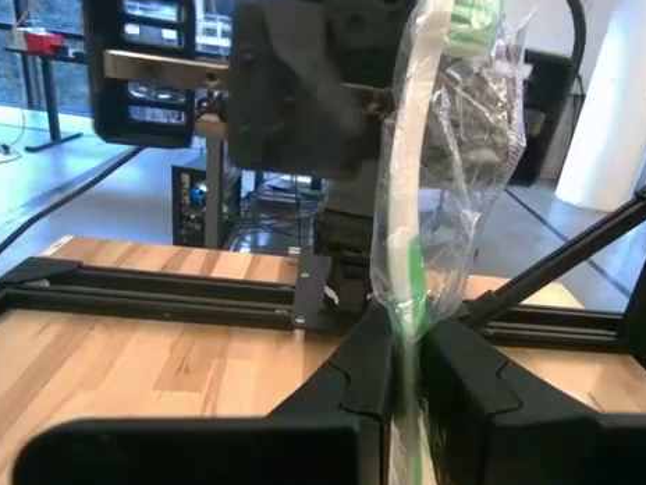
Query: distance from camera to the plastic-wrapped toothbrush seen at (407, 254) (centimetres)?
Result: 9.2 cm, roughly.
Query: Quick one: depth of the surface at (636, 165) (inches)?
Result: Depth: 151.9 in.
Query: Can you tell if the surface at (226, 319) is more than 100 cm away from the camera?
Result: no
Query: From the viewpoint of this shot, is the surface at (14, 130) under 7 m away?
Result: yes
